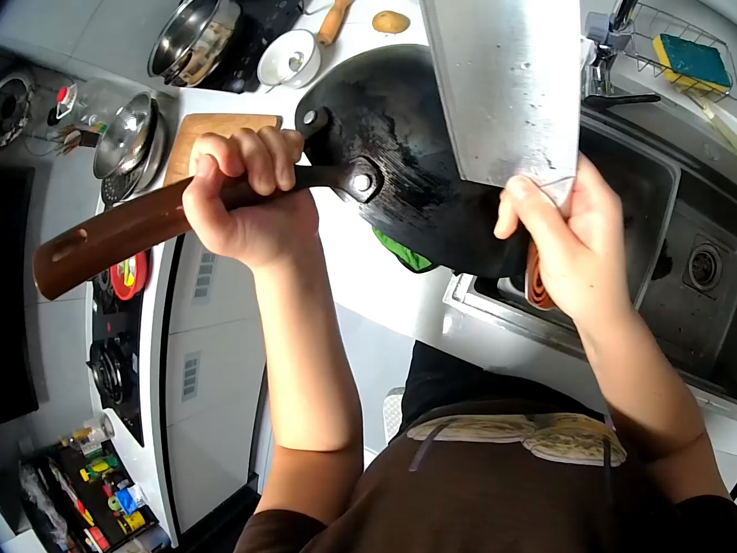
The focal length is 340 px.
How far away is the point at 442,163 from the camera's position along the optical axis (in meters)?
0.226

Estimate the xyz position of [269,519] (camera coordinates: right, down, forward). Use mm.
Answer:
(-88, 182, 205)

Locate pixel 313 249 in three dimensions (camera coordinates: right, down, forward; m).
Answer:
(-0.041, -0.020, 0.251)

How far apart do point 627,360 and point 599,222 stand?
0.106m

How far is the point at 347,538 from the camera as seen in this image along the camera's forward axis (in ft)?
0.558

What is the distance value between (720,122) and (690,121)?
78 millimetres

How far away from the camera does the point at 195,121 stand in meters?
0.697

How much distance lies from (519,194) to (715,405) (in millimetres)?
580

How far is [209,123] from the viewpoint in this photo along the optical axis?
668 millimetres

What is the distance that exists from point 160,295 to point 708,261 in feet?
4.589

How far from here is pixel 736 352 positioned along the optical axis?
536 millimetres

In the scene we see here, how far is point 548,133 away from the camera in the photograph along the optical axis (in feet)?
0.486

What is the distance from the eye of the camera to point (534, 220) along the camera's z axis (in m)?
0.173

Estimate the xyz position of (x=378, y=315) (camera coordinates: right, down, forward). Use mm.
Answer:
(16, 65, 564)

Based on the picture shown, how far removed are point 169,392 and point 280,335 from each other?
1064mm

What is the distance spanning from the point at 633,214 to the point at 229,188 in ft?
2.121

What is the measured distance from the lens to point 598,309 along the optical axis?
166 millimetres

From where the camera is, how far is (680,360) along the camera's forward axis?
491mm
